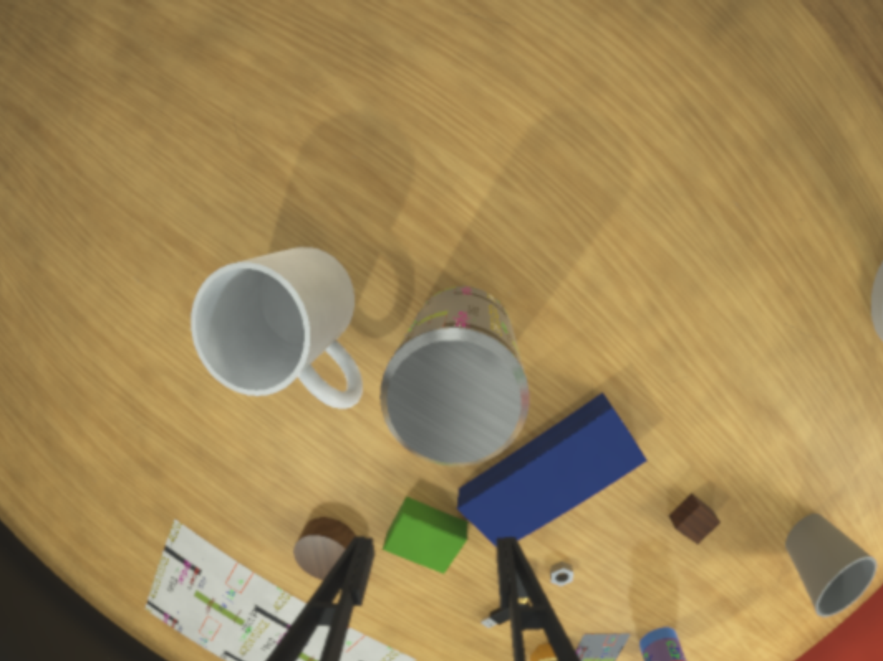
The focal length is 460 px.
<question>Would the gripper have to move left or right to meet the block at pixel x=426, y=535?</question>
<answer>The block at pixel x=426, y=535? left.</answer>
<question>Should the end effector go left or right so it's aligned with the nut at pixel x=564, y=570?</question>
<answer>My answer: right.</answer>
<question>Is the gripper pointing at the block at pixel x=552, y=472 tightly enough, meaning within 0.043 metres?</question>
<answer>no</answer>
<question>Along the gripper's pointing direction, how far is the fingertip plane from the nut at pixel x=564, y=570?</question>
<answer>20 centimetres from the fingertips.</answer>
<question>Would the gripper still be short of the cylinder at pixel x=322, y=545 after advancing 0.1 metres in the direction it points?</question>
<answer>yes</answer>
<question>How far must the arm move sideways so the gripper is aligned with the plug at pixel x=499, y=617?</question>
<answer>About 4 centimetres to the right.</answer>
